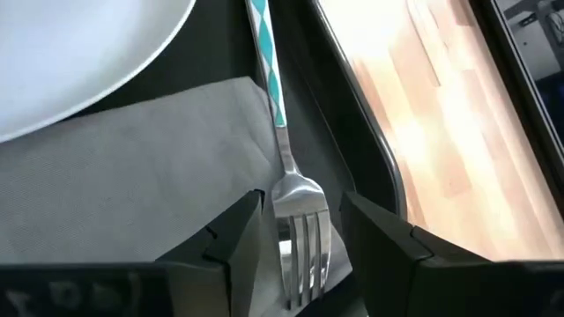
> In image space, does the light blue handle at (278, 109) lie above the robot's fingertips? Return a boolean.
true
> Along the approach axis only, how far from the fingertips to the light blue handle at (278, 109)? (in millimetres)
approx. 58 millimetres
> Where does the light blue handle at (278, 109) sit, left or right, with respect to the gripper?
left
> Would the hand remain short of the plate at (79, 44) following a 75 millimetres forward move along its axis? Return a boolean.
false
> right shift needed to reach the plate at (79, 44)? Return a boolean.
false
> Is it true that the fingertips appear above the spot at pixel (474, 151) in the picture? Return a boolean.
false
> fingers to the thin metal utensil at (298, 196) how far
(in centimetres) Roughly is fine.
approx. 3 centimetres
